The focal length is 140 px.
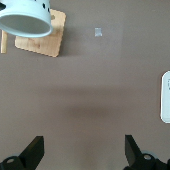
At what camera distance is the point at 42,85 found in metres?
0.550

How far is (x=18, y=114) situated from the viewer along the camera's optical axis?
57.5cm

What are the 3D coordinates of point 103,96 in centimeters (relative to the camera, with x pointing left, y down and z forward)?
(-7.4, 4.8, 54.7)

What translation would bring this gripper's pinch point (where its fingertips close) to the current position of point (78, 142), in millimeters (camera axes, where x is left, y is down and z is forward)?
(28, 181, 422)

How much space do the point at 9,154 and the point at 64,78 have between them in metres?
0.413

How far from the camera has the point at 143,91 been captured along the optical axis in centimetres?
53.6

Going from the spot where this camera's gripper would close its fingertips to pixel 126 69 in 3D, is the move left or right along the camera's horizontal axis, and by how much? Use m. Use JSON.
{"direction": "right", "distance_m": 0.162}

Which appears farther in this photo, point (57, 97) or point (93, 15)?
point (57, 97)

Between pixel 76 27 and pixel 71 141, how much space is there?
46.0 centimetres

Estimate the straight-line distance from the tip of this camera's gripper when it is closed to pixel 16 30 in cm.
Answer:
25.9

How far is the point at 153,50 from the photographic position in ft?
1.666

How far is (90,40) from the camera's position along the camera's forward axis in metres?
0.512

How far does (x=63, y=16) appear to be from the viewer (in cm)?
49.3

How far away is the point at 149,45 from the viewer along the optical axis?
0.505 m

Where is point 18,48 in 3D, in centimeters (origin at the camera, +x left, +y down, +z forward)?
(24.6, -13.7, 52.8)

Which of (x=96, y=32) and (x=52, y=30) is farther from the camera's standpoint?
(x=96, y=32)

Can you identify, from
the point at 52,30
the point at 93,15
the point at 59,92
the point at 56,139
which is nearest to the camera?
the point at 52,30

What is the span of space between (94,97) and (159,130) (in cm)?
31.6

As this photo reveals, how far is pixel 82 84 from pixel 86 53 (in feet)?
0.400

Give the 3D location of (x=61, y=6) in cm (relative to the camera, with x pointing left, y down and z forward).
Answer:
(8.2, -28.0, 49.7)

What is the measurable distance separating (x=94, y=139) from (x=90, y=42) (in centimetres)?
39.5

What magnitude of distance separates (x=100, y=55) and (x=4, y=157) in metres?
0.595

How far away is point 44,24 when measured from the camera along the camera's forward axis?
283 millimetres

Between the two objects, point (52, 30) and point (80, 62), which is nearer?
point (52, 30)

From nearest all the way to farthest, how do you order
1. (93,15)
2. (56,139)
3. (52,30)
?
(52,30) → (93,15) → (56,139)

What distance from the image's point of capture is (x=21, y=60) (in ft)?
1.760

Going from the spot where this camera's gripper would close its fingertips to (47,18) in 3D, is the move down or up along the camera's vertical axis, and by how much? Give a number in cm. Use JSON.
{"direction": "up", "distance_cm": 18.5}
